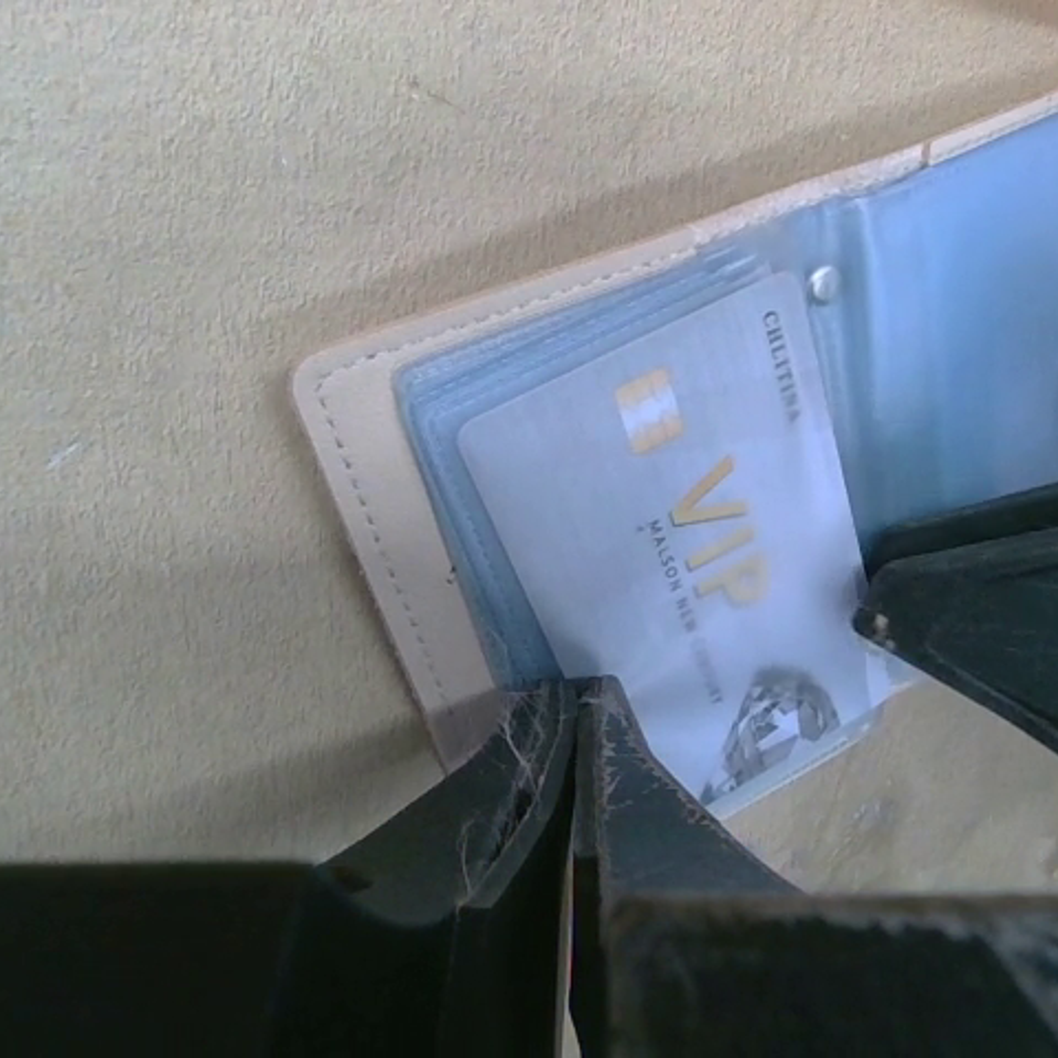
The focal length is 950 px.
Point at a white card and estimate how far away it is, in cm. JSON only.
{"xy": [655, 468], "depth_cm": 14.5}
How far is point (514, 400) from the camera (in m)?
0.135
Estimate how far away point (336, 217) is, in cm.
12.1
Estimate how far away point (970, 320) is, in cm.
16.8
